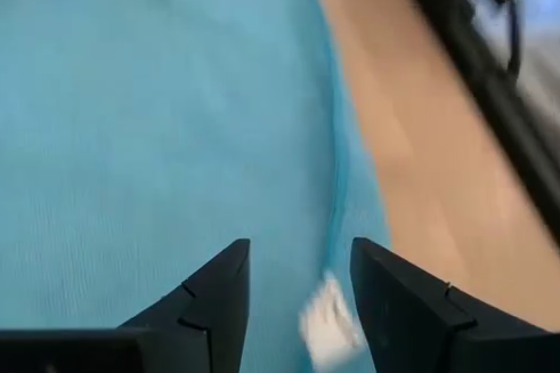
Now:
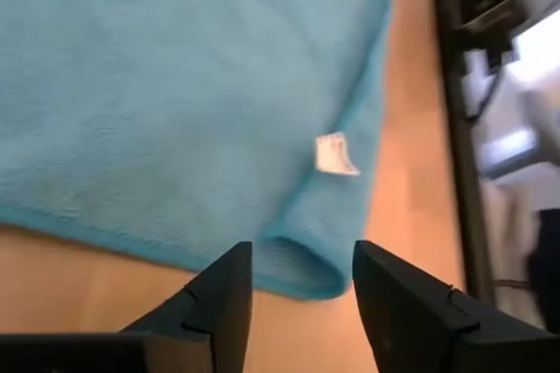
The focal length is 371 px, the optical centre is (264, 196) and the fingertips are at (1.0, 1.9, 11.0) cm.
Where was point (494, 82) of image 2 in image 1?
[512, 12]
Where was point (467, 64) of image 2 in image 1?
out of view
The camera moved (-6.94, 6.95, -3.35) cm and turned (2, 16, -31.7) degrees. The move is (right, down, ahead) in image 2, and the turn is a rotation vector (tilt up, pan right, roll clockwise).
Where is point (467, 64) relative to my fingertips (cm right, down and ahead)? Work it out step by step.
In image 1: out of view, so can't triangulate
Estimated depth ≈ 29.2 cm
Right of the camera ≈ 16.1 cm
Down from the camera ≈ -10.6 cm
From the fingertips = (right, down, depth) − fingertips = (16.1, -10.6, 29.2) − (1.0, 1.9, 11.0) = (15.1, -12.5, 18.2) cm
Would closing now pinch that exact spot? no
